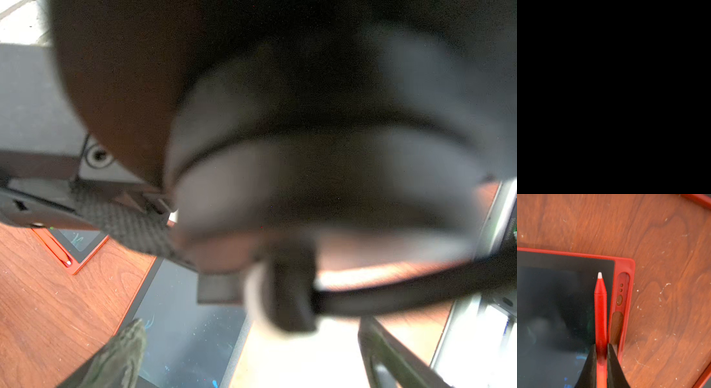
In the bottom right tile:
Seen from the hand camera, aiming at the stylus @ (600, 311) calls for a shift up.
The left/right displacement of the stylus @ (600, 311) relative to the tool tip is 3 mm to the left.
